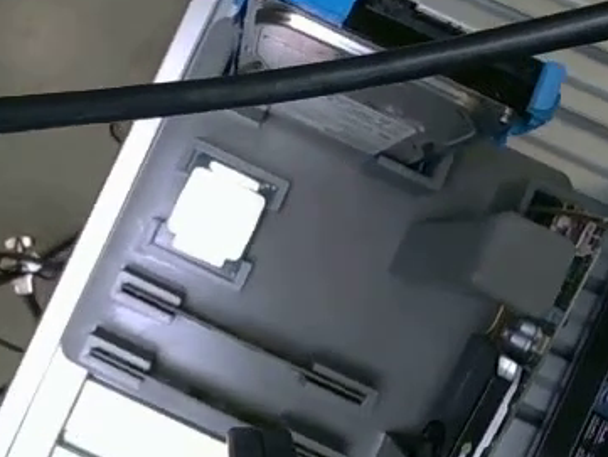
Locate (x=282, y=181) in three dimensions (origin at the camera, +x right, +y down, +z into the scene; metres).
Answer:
(-0.012, -0.025, 0.352)

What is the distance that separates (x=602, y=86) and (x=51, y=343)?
1.116ft

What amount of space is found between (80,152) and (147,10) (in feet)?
0.978

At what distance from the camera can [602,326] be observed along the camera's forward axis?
15.08 inches

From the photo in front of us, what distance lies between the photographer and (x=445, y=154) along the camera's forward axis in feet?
1.068

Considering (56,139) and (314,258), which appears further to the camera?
(56,139)

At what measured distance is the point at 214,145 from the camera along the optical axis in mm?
349

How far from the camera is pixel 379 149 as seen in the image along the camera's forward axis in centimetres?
32.5

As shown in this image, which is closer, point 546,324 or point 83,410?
point 546,324

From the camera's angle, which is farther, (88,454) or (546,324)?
(88,454)

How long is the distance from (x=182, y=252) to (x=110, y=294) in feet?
0.144

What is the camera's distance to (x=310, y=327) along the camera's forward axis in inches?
14.31

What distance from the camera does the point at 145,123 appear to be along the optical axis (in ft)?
1.181

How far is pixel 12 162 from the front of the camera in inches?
46.10

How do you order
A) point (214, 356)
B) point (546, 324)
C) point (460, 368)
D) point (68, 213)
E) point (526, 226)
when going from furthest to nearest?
point (68, 213), point (214, 356), point (460, 368), point (546, 324), point (526, 226)

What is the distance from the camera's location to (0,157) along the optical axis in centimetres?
116.9

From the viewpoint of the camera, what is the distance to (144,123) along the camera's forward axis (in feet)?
1.181

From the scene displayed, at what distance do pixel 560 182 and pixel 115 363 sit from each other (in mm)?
257

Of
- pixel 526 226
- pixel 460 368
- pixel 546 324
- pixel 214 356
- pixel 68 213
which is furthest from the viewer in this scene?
pixel 68 213

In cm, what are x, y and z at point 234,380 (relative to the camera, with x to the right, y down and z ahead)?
(-3.8, 8.1, 35.8)

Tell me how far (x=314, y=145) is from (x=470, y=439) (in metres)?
0.164

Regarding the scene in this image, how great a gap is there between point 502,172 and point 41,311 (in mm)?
689

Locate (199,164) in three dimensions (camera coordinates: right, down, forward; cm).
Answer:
(-5.6, -3.4, 34.8)
